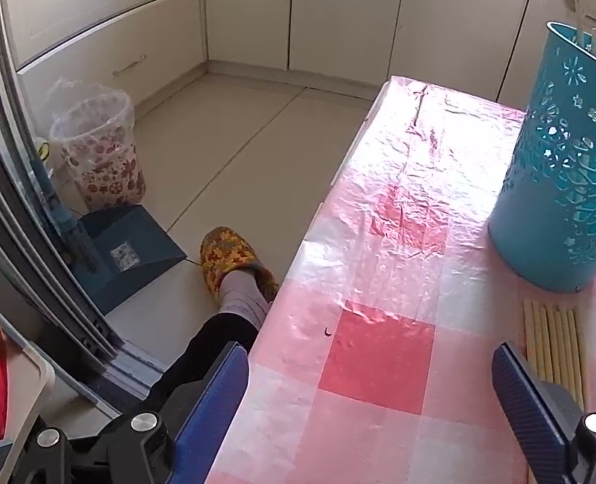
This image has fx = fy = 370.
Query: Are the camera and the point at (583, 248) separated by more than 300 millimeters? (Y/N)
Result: N.
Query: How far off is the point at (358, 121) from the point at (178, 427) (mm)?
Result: 1191
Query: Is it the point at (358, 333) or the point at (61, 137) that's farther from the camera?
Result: point at (61, 137)
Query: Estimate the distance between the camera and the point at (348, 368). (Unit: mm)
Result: 185
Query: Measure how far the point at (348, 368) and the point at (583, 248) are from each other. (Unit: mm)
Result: 161
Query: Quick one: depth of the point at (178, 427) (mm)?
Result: 76
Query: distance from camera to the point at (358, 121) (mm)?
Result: 1162
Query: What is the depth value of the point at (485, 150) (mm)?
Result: 323
